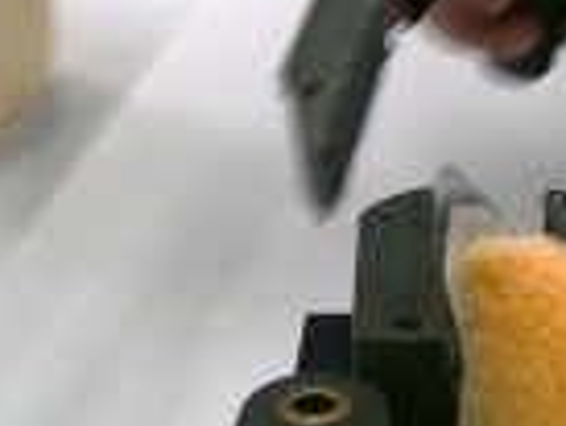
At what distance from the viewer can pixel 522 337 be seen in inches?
3.00

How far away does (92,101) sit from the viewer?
14.85 inches

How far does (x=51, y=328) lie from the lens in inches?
11.62

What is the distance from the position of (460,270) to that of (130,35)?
13.68 inches

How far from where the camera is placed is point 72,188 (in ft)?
1.117

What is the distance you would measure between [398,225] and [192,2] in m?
0.354

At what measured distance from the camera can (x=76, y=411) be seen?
10.79 inches

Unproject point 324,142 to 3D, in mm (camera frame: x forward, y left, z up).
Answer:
(156, -8, 12)

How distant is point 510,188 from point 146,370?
0.566 ft

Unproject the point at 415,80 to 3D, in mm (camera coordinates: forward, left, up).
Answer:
(419, -63, 62)

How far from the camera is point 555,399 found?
0.241 feet

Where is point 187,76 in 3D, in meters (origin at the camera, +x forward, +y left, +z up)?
(0.398, 0.039, 0.058)

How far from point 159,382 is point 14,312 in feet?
0.172

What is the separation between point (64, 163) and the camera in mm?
349

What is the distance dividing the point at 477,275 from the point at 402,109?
324 millimetres

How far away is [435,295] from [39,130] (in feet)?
0.977

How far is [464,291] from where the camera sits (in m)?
0.083

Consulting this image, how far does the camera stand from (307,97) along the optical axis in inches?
6.27
